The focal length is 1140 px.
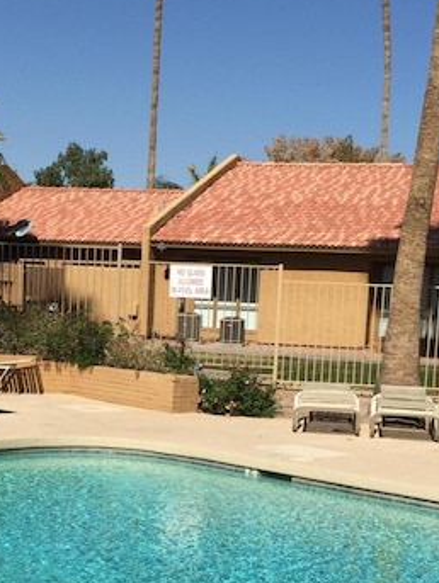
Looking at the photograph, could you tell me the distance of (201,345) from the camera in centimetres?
2523

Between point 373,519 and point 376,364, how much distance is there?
14.2 metres

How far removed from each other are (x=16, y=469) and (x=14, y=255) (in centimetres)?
1198

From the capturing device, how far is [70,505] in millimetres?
11003

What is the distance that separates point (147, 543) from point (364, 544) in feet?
6.31

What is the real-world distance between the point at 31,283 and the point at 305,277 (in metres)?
11.0

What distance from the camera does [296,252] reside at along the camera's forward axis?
100 feet

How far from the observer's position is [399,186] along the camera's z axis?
32.9m

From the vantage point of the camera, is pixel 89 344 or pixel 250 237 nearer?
pixel 89 344

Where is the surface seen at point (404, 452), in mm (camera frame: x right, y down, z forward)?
(2290, 2008, 14163)

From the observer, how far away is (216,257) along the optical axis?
31.5 metres

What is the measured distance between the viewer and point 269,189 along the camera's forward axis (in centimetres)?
3446

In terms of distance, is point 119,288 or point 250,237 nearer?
point 119,288

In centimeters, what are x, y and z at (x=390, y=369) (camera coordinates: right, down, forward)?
(264, 123, 1781)

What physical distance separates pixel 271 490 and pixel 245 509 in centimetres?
102

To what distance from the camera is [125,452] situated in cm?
1379

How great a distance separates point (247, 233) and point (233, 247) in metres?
0.71

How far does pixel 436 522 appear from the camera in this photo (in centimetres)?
1085

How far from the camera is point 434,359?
27.1 metres

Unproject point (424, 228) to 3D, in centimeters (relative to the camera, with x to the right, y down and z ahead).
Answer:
(311, -92, 1790)
